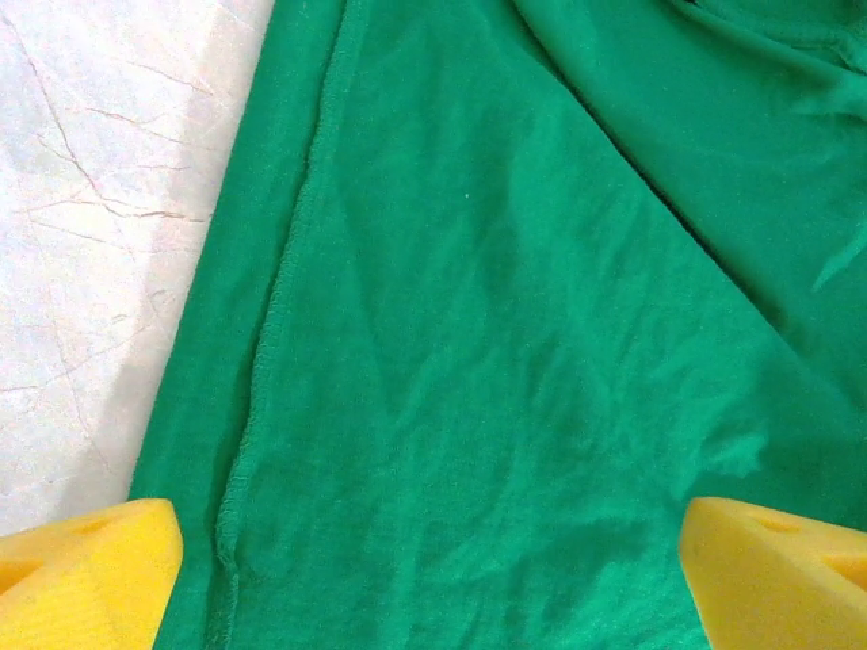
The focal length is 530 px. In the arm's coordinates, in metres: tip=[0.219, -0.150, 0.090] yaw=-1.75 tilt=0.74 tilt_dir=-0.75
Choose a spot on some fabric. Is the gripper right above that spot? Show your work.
Fabric: at (529, 297)
Going straight down, the gripper lands at: (323, 481)
Gap right in the image ≈ 0.070 m
Gap up in the image ≈ 0.058 m
Image right, in the arm's axes = (cos(yaw), sin(yaw)) = (cos(-1.75), sin(-1.75)) = (-0.178, -0.984)
Image up, in the arm's axes = (-sin(yaw), cos(yaw)) = (0.984, -0.178)
Move = gap right × image right + gap up × image up = 0.070 × (-0.178, -0.984) + 0.058 × (0.984, -0.178) = (0.045, -0.079) m
New position = tip + move = (0.219, -0.150) + (0.045, -0.079) = (0.264, -0.229) m
Length of the move = √(0.045² + (-0.079)²) = 0.091 m
Lined up (within 0.02 m)? 0.091 ≥ 0.02, so no
